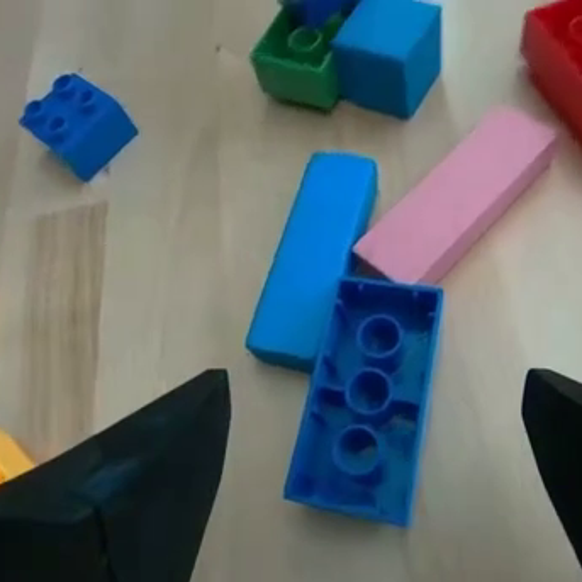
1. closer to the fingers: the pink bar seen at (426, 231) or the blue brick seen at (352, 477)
blue brick
